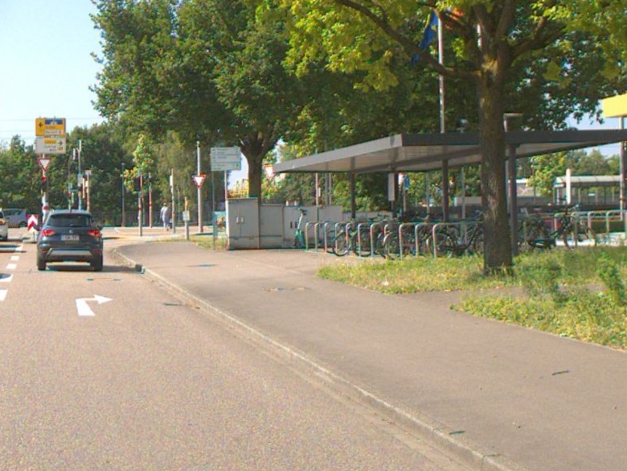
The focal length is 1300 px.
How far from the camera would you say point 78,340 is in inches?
617

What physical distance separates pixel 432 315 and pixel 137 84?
93.8ft

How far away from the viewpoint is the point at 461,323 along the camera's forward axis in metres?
16.3

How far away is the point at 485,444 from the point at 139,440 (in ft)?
7.58

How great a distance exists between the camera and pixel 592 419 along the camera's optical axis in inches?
367

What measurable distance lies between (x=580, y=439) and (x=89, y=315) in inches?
482

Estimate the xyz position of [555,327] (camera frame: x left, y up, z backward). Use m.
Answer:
(-2.71, -0.98, -15.21)

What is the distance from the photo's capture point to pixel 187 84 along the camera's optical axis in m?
44.3

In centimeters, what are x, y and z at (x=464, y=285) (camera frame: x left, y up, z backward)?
(-241, -76, -2151)

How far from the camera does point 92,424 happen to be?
9517 millimetres

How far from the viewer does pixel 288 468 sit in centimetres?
805

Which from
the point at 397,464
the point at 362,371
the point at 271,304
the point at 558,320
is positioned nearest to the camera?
the point at 397,464

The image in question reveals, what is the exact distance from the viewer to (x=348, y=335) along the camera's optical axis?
1548cm

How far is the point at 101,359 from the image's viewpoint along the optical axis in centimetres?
1376

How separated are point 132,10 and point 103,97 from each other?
192 inches

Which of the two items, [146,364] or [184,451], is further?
[146,364]

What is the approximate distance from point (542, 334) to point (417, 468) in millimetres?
6866

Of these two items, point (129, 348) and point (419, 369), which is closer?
point (419, 369)

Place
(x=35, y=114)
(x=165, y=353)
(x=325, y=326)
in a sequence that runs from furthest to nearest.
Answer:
(x=35, y=114) > (x=325, y=326) > (x=165, y=353)

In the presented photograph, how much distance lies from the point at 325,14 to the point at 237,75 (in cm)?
1448

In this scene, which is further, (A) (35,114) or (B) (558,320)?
(A) (35,114)

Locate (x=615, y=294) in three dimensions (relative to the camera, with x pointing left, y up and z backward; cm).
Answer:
(-372, -69, -1680)

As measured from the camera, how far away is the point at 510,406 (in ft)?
32.5
